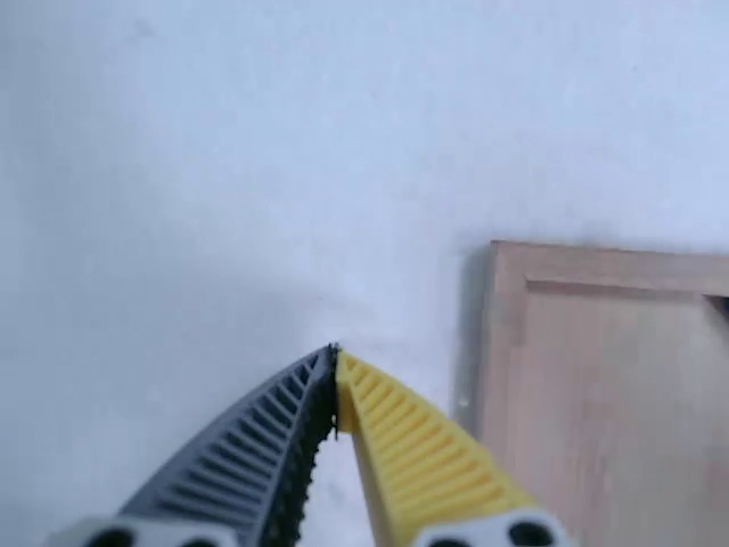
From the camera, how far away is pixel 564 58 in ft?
0.457

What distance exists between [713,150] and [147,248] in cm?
15.7

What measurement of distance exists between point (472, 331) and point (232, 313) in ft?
0.220

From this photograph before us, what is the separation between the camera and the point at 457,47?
140mm

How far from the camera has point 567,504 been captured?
14.2cm

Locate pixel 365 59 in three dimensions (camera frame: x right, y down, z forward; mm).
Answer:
(0, -59, 141)

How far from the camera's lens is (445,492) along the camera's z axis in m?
0.082

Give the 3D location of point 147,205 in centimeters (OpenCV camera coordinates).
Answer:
(-6.0, -1.9, 14.4)

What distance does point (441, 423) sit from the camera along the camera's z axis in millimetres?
98

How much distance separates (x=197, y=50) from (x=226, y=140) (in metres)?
0.025

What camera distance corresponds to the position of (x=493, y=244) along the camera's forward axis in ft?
0.452

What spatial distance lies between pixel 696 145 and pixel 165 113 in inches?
5.70

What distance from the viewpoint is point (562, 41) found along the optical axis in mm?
139

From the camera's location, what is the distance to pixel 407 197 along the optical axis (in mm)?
142

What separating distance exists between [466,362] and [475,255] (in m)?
0.030

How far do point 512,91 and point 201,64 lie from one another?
3.35 inches

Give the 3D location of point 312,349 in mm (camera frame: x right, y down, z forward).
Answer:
(-15, 21, 144)

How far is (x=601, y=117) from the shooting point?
0.140 metres
